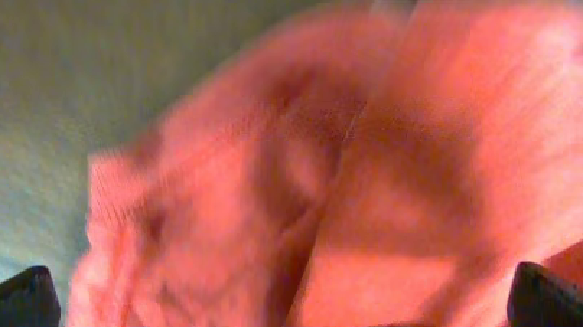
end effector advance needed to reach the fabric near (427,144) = 65 mm.
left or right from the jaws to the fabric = Right.
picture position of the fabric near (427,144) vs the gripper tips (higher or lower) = Higher.
